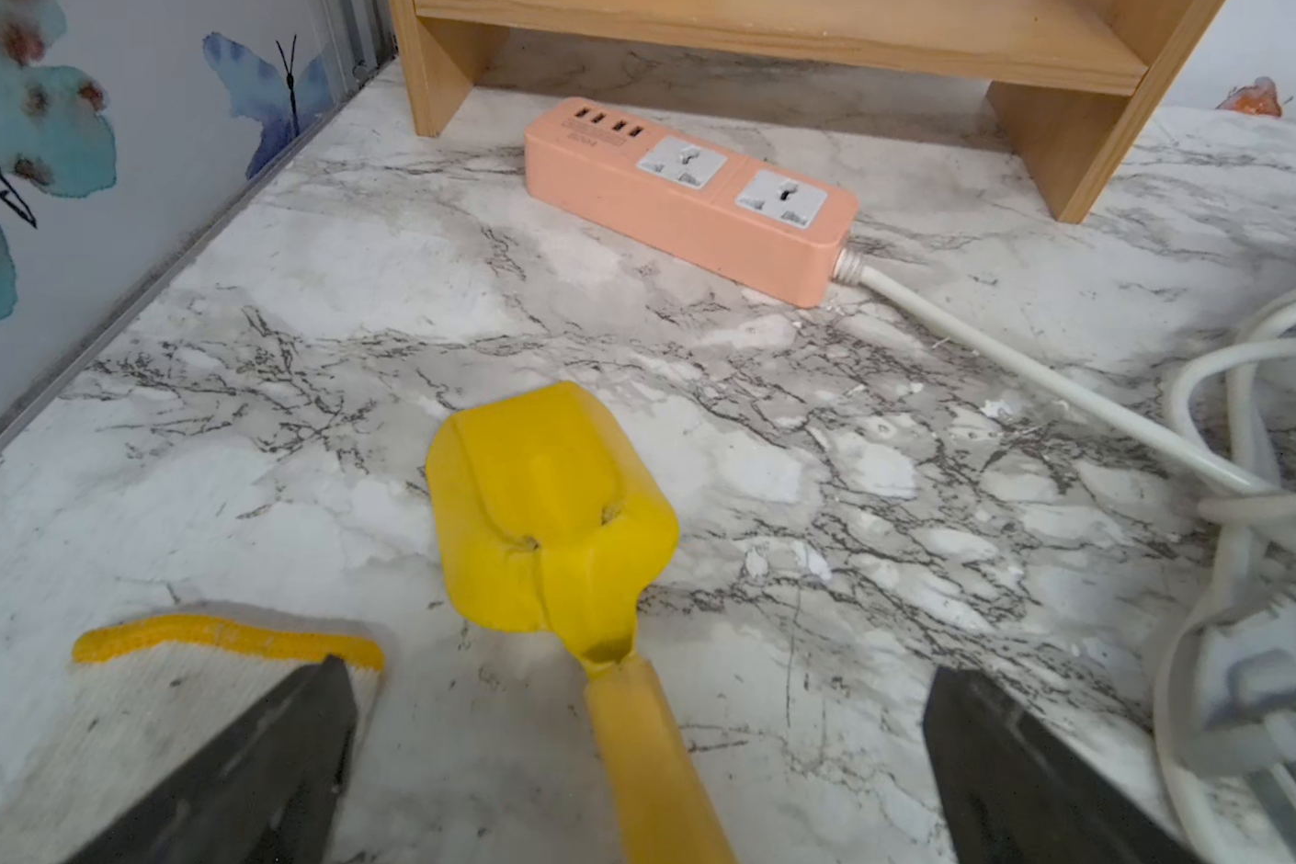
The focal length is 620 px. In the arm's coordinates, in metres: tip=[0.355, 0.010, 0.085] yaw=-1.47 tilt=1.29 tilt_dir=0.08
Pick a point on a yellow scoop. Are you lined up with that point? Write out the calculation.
Yellow scoop: at (551, 512)
Going straight down, the gripper lands at: (620, 792)
Error right in the image ~ -0.021 m
Error up in the image ~ 0.060 m
Image right, in the arm's axes = (cos(yaw), sin(yaw)) = (cos(-1.47), sin(-1.47)) = (0.101, -0.995)
Image up, in the arm's axes = (-sin(yaw), cos(yaw)) = (0.995, 0.101)
Move = error right * image right + error up * image up = -0.021 * (0.101, -0.995) + 0.060 * (0.995, 0.101) = (0.058, 0.027) m
New position = tip + move = (0.355, 0.010) + (0.058, 0.027) = (0.413, 0.037) m
Length of the move = sqrt(0.058**2 + 0.027**2) = 0.064 m
Lined up (within 0.02 m)? 0.064 >= 0.02, so no
